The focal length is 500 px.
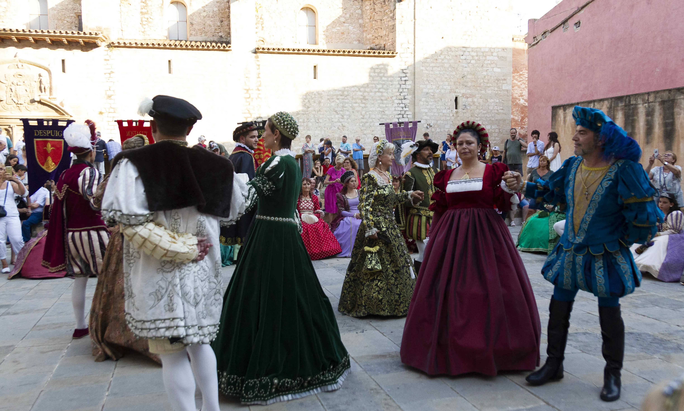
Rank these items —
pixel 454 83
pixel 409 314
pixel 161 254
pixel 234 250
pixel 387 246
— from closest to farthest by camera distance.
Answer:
pixel 161 254
pixel 409 314
pixel 387 246
pixel 234 250
pixel 454 83

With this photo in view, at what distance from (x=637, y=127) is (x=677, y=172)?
2.96m

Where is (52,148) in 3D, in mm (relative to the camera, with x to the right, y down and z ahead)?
(-4011, -789, 6996)

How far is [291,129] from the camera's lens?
132 inches

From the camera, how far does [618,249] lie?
302cm

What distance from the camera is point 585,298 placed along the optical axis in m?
5.54

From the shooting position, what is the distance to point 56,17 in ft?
68.6

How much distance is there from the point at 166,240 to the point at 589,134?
8.36 ft

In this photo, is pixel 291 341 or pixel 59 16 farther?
pixel 59 16

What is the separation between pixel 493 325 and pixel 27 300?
17.6 ft

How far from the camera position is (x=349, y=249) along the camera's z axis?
28.2 feet

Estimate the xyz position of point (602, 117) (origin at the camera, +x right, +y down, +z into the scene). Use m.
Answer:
(1.58, -0.54, 3.06)

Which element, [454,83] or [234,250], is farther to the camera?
[454,83]

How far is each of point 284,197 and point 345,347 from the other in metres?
1.37

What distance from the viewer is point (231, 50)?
20766 mm

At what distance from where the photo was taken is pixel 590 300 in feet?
18.0

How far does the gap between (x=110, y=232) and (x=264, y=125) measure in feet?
7.21

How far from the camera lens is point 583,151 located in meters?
3.20

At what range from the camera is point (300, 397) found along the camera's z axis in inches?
122

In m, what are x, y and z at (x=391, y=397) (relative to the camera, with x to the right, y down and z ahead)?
(0.30, 1.18, 3.10)

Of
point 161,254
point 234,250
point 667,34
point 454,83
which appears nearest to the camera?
point 161,254

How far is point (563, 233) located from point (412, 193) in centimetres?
161

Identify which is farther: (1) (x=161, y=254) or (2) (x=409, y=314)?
(2) (x=409, y=314)
